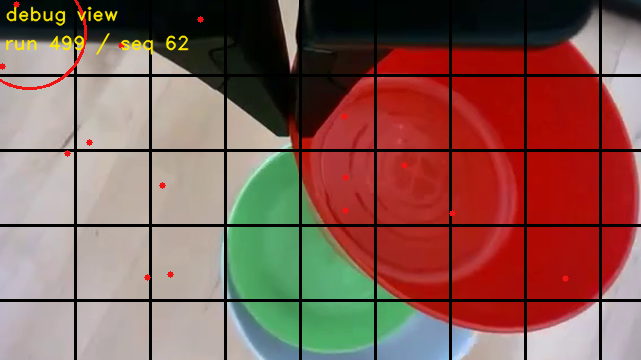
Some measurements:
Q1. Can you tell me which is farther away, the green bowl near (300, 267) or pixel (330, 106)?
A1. the green bowl near (300, 267)

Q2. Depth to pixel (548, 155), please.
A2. 13.6 cm

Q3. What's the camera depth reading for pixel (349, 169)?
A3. 13.6 cm

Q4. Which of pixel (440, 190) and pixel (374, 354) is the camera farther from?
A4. pixel (374, 354)

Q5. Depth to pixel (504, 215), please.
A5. 13.7 cm

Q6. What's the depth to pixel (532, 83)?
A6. 13.5 cm

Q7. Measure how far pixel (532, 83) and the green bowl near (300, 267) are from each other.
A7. 17.1 cm

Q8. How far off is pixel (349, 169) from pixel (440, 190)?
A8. 3.7 cm

